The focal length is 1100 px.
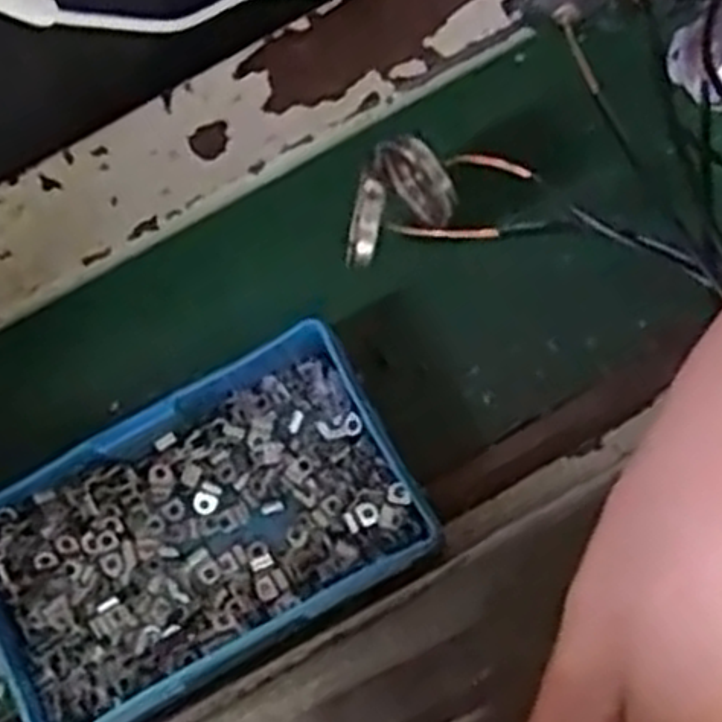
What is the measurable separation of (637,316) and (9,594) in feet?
0.622

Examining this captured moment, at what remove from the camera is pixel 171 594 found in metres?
0.304

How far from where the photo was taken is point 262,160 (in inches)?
13.02

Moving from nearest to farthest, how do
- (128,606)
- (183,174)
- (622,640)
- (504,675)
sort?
(622,640) → (504,675) → (128,606) → (183,174)

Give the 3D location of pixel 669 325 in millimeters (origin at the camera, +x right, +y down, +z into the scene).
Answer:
(88, -10, 310)

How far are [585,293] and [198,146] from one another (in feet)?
0.400

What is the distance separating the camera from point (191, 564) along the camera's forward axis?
1.007 ft

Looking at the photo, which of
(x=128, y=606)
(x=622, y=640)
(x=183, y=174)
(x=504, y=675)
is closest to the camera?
(x=622, y=640)

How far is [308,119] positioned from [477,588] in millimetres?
148

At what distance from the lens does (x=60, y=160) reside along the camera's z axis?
0.339 metres

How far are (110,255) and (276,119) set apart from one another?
0.206 ft

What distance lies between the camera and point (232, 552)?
1.005ft

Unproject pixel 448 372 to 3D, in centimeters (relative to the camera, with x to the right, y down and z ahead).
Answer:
(2.5, 0.3, 31.5)

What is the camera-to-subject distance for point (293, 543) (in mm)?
303

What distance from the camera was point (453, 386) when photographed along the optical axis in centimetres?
31.3

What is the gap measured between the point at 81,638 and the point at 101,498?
3.8 cm

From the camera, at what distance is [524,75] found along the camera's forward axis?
0.337 metres

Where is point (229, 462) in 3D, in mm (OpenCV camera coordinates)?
(-37, 28, 311)

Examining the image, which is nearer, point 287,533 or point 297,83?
point 287,533

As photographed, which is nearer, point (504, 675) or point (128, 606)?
point (504, 675)

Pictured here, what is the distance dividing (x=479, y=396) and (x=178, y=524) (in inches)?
3.58

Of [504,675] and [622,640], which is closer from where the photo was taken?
[622,640]

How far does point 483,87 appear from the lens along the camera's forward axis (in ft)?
1.129
